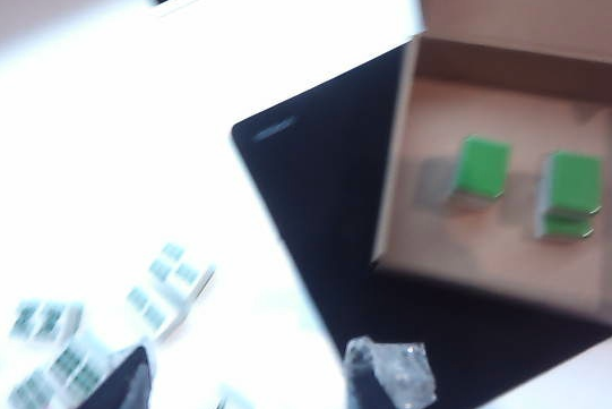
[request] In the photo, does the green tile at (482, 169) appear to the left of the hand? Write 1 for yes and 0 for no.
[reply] 0
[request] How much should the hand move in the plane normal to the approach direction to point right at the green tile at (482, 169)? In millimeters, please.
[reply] Shift 141mm to the right and 106mm down.
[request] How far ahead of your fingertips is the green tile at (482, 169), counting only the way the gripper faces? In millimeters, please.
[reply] Around 260mm to go.
